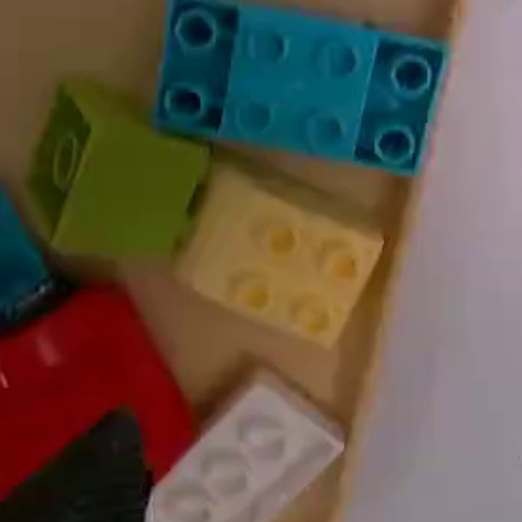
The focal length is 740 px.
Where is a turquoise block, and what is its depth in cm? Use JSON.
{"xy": [295, 84], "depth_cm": 16.8}
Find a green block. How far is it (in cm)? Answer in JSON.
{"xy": [118, 178], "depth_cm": 16.9}
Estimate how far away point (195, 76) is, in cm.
17.1
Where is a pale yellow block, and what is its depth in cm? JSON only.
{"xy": [280, 256], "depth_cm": 18.2}
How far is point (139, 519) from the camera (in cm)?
9.1
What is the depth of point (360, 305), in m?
0.203
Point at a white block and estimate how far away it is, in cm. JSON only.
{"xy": [241, 473], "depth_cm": 20.7}
